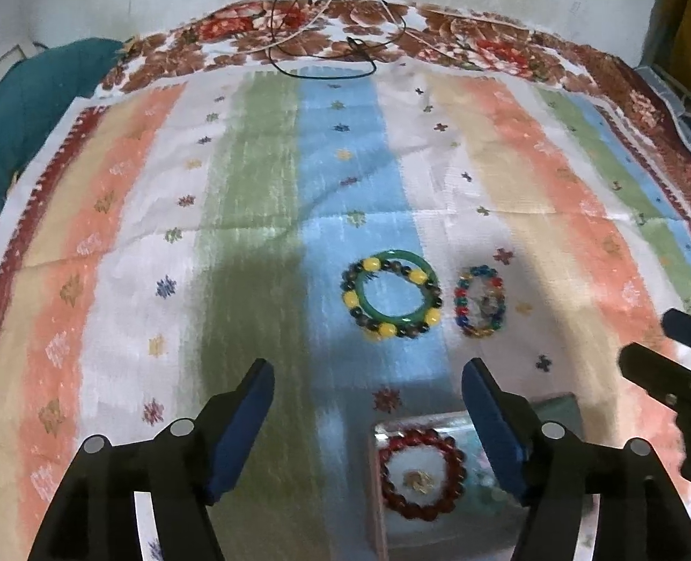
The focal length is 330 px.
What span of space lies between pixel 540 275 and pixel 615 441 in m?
0.19

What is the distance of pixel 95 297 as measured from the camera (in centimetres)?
26.4

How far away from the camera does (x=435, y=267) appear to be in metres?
0.30

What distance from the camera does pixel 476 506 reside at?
0.19 m

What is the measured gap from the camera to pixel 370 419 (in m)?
0.23

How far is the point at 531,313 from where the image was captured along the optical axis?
27.3cm

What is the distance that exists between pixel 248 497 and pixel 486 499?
6.77 inches

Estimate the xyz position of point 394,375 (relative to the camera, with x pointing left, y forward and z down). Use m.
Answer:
(-0.037, 0.248, 0.074)

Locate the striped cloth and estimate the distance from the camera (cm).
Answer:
(550,207), 35.0 cm

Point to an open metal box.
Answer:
(379, 507)

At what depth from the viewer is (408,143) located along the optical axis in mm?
400

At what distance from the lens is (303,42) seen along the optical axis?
1.903 ft

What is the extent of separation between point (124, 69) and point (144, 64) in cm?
5.5

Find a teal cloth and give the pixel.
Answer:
(29, 116)

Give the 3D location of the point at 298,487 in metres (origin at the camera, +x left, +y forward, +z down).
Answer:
(0.035, 0.194, 0.143)

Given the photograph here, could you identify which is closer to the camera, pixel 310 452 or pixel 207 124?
pixel 310 452

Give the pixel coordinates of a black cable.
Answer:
(323, 77)

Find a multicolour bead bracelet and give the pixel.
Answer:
[481,302]

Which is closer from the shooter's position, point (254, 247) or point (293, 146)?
point (254, 247)

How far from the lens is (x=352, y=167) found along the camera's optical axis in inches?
14.59

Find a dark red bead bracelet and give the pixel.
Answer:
(424, 472)

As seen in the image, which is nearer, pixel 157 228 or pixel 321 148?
pixel 157 228

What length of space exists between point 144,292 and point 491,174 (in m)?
0.41
